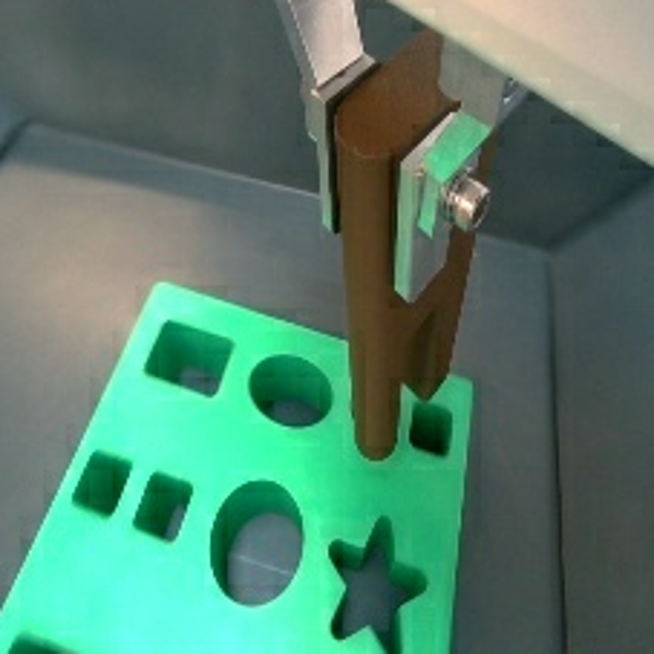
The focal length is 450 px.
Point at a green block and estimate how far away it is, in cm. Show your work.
Location: (188, 442)
Edges: (59, 490), (458, 526)
Span in the image = √((458 - 59)² + (526 - 490)²) = 401 px
Physical span ≈ 23.4 cm
Depth = focal length × physical span / span in the image = 450 × 23.4 / 401 = 26.3 cm
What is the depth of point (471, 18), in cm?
7.6
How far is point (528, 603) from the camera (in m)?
0.29
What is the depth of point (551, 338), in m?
0.38
